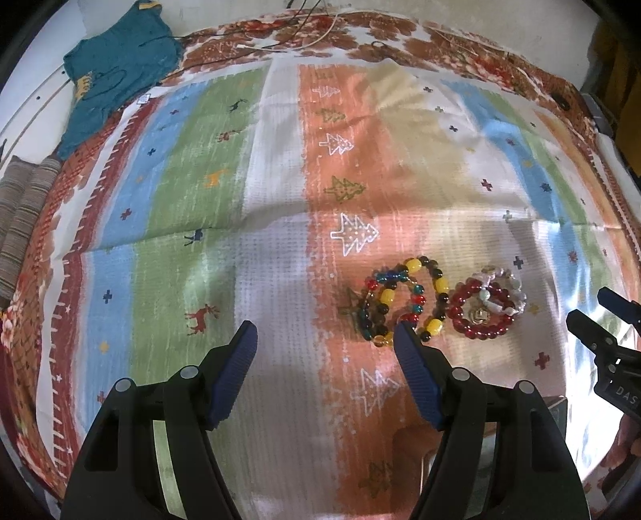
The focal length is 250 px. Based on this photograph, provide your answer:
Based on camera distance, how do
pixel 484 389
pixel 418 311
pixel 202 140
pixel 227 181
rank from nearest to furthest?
pixel 484 389, pixel 418 311, pixel 227 181, pixel 202 140

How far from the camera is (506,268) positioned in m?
0.213

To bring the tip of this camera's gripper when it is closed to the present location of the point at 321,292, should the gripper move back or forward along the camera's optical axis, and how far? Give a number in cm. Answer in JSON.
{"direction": "forward", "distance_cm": 6.9}

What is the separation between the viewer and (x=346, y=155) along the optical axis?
26.3 centimetres

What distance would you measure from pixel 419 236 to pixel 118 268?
1.043 feet

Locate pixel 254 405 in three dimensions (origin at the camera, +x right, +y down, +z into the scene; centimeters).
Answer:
(-5.3, 10.6, 15.7)

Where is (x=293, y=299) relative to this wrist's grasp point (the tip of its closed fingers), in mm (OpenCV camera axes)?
(-25, -6, 65)

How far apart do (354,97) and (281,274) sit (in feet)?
0.984

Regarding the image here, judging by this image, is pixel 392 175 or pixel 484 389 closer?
pixel 484 389

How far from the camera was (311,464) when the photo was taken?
0.138m

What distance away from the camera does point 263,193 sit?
23.7 cm

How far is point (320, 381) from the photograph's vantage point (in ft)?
0.551

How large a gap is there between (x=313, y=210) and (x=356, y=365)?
5.43 inches

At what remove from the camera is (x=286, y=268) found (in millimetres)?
204

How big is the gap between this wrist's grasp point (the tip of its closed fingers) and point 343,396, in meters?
0.074

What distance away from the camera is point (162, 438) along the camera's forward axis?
0.448ft

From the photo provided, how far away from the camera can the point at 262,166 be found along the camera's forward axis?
252mm

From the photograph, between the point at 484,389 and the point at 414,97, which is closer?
the point at 484,389

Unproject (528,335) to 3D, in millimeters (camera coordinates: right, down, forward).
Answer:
(210, 74, 182)

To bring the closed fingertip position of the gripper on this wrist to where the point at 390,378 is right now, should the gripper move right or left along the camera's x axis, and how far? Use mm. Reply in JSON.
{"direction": "right", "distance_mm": 52}

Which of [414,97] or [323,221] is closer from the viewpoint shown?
[323,221]

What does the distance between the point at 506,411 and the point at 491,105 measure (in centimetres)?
58.2

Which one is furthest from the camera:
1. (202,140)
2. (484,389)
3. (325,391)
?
(202,140)

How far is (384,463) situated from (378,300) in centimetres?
14.1

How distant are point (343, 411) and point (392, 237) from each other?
0.153 meters

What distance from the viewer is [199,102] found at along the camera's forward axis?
0.319 metres

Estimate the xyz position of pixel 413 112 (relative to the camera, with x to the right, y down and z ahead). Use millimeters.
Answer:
(136, -232, 307)
